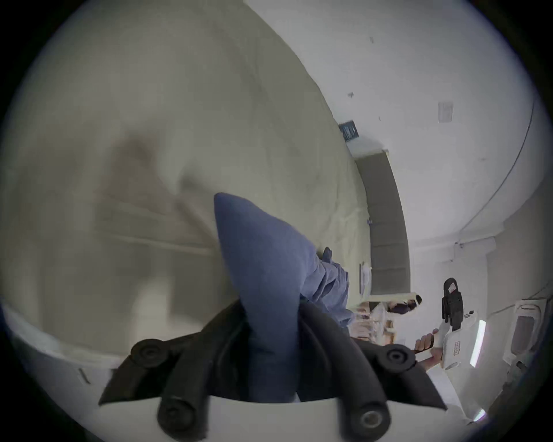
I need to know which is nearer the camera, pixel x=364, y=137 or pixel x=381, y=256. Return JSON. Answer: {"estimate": "pixel x=381, y=256"}
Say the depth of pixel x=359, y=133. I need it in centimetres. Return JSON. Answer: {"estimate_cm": 109.4}
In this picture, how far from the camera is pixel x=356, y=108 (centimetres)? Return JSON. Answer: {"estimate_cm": 89.5}
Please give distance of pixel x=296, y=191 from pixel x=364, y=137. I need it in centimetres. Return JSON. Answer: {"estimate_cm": 123.7}
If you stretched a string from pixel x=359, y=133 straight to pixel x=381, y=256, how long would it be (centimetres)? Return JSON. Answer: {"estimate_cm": 96.1}
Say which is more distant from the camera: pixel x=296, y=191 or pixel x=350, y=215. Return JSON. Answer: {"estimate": "pixel x=350, y=215"}
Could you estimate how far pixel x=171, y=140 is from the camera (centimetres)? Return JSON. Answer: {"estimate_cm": 13.2}
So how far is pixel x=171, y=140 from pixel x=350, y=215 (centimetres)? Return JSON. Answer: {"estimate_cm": 69.0}
